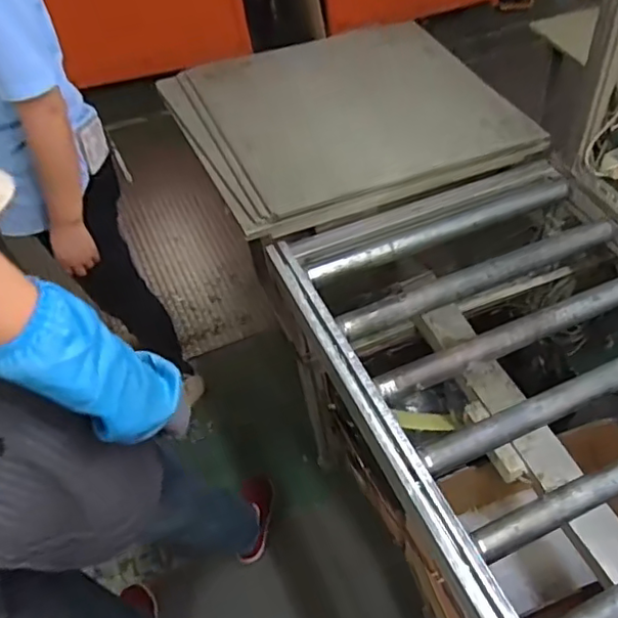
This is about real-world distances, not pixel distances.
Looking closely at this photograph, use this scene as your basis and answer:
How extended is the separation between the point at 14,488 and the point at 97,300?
2.856 feet

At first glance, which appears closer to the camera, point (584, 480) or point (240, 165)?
point (584, 480)

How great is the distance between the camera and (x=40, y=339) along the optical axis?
0.597 metres

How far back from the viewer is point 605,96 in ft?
3.721

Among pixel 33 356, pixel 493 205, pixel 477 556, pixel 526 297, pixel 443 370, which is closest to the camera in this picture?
pixel 33 356

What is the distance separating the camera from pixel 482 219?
47.49 inches

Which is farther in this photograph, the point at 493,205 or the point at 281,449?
the point at 281,449

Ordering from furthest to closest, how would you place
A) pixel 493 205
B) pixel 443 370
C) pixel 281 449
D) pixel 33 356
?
1. pixel 281 449
2. pixel 493 205
3. pixel 443 370
4. pixel 33 356

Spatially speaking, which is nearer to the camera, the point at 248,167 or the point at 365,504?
the point at 248,167

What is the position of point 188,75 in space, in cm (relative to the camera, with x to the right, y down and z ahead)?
(-26.0, -53.1, 158.2)

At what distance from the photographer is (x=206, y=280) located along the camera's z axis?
2.277m

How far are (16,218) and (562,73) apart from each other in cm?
152.0

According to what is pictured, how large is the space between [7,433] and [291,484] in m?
0.999

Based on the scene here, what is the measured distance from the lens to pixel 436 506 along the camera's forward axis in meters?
0.728

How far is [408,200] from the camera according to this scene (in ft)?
4.148

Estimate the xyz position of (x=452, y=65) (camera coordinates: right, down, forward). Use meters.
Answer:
(0.353, -0.546, 1.437)

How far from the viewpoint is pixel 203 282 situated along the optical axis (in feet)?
7.441

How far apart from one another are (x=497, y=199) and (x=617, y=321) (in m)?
0.870

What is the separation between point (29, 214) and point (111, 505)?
0.665m

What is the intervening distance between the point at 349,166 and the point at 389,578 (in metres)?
0.984

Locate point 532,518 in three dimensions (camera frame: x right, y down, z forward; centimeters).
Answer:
(30.3, 28.2, 70.3)

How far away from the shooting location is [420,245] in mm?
1165

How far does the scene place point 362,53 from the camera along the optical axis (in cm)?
154.5
